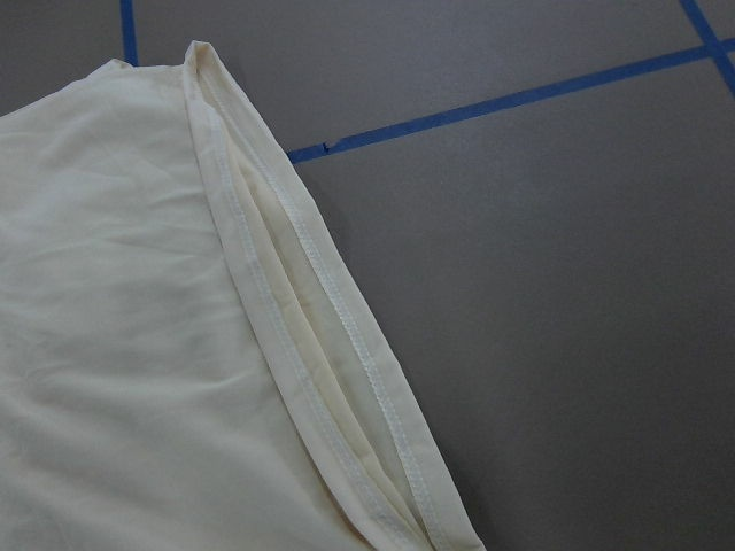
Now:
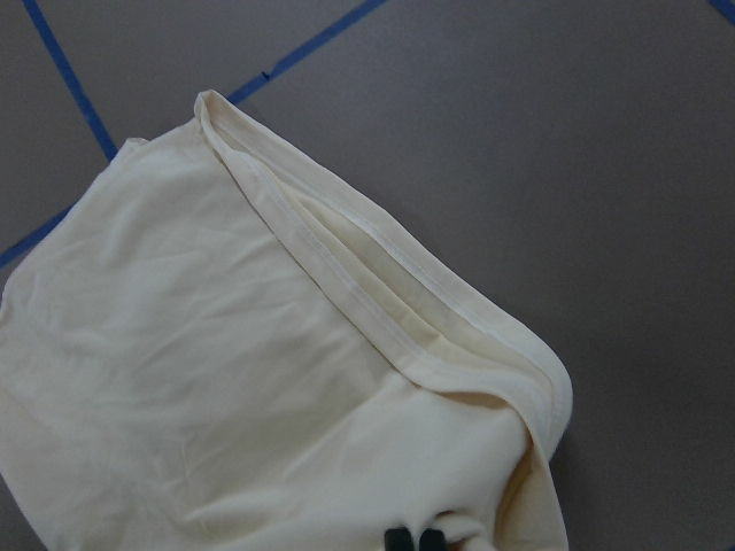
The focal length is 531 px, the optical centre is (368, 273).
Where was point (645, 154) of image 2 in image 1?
[698, 384]
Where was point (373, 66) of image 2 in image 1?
[439, 178]
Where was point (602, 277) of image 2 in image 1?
[607, 507]
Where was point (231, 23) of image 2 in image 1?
[311, 81]
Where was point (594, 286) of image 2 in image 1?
[595, 514]
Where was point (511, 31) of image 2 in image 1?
[595, 195]
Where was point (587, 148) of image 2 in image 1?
[636, 353]
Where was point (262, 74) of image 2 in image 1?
[323, 144]
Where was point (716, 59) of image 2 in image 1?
out of view
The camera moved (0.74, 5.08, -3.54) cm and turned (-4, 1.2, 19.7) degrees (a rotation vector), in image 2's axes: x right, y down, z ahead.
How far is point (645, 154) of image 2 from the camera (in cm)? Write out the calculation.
In image 1: (698, 384)
Lens distortion: small
Without the rotation = (698, 384) rotated by (4, -1.2, -19.7) degrees = (693, 232)
Disparity in y = 232 − 154 = 78 px
Pixels from centre = 232 − 273 = -41 px
Depth = (focal length × move down − pixels from centre × move ahead) / disparity = (531 × 5.08 − (-41) × (-3.54)) / 78 = (2697.48 − 145.14) / 78 = 2552.34 / 78 = 32.7 cm
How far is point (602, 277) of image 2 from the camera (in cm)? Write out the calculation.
In image 1: (607, 507)
Lens distortion: small
Without the rotation = (607, 507) rotated by (4, -1.2, -19.7) degrees = (645, 374)
Disparity in y = 374 − 277 = 97 px
Pixels from centre = 374 − 273 = 101 px
Depth = (focal length × move down − pixels from centre × move ahead) / disparity = (531 × 5.08 − 101 × (-3.54)) / 97 = (2697.48 − (-357.54)) / 97 = 3055.02 / 97 = 31.5 cm
